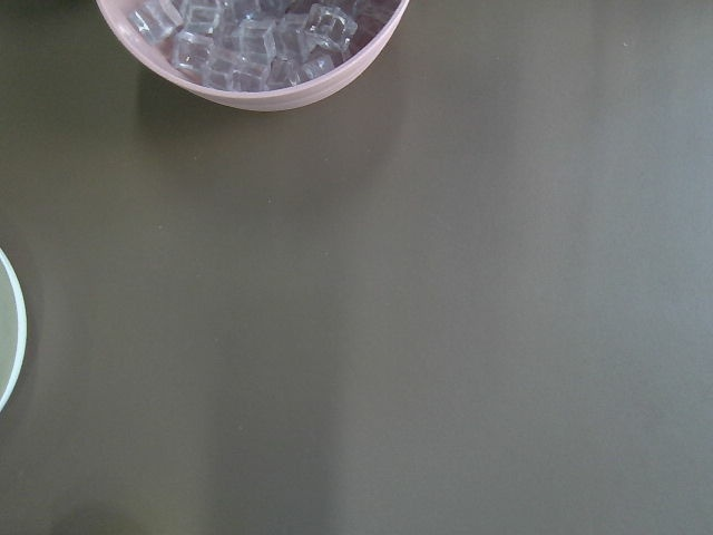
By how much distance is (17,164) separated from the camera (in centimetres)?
39.3

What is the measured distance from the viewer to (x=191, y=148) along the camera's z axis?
387 millimetres

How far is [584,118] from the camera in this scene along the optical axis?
0.375 meters

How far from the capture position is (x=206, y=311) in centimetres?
37.8

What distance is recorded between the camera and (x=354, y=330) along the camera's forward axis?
0.371m

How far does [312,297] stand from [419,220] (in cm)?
9.6

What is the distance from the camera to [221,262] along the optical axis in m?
0.380

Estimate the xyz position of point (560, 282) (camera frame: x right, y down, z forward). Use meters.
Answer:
(0.144, 0.012, 0.367)

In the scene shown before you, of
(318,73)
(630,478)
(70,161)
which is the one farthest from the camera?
(70,161)

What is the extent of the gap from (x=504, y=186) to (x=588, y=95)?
92 mm

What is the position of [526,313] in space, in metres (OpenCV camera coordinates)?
(0.120, 0.034, 0.366)

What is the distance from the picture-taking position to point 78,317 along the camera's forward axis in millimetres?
382

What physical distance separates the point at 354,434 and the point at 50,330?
0.238m

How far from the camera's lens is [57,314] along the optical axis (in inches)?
15.08

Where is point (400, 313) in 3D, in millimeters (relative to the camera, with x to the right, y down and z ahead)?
(31, 35, 371)

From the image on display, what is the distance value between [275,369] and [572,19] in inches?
13.29

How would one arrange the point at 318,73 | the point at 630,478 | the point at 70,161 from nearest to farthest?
the point at 318,73 < the point at 630,478 < the point at 70,161

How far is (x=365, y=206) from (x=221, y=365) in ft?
0.513

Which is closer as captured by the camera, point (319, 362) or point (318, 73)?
point (318, 73)

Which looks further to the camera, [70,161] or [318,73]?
[70,161]

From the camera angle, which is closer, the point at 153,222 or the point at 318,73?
the point at 318,73

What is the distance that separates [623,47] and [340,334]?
11.65 inches

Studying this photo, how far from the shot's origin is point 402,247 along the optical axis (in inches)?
14.73
